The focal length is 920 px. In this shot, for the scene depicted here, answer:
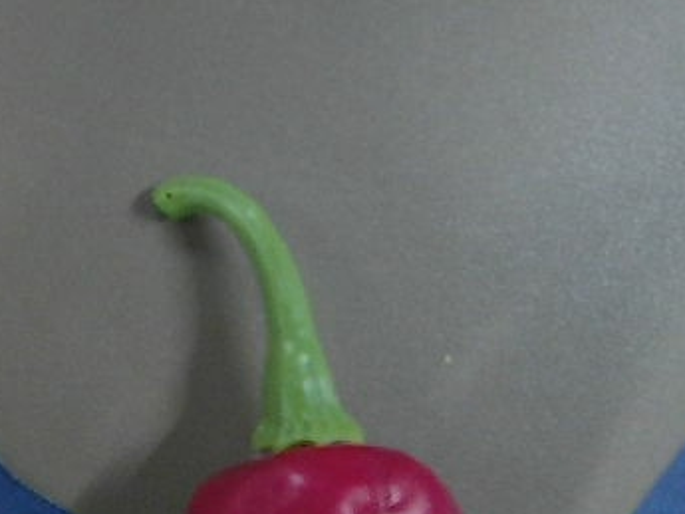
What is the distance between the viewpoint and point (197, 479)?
0.539 ft

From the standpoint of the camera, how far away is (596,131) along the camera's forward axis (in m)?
0.18

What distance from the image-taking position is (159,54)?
0.16 m

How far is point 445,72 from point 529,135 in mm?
20

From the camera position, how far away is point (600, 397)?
0.18 meters

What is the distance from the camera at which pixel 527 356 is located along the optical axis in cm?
17.8

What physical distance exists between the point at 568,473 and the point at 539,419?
1.2 centimetres

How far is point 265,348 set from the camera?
166 mm

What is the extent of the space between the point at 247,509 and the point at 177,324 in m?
0.04

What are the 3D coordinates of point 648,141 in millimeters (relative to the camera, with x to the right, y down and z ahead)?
(60, -23, 185)

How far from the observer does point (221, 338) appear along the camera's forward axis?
0.17 metres

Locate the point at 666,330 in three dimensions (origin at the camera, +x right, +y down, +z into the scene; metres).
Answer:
(0.062, 0.014, 0.184)

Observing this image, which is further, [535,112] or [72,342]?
[535,112]

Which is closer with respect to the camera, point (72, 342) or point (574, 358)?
point (72, 342)

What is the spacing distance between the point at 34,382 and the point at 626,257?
11.3cm

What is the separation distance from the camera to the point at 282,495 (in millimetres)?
126

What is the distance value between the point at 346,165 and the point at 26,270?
0.06 metres

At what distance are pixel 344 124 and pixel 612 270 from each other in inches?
2.33

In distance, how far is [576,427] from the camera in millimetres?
180

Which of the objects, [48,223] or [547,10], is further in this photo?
[547,10]

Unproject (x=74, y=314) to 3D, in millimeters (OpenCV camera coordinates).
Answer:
(-47, 10, 159)
